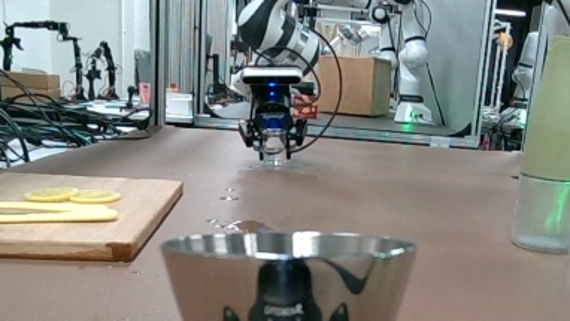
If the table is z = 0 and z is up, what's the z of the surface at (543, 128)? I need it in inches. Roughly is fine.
5 inches
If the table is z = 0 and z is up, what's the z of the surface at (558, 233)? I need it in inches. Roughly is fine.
1 inch
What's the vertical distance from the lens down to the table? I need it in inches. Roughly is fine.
6 inches
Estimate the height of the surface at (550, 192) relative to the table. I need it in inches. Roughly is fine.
3 inches
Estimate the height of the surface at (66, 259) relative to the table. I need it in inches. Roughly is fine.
0 inches
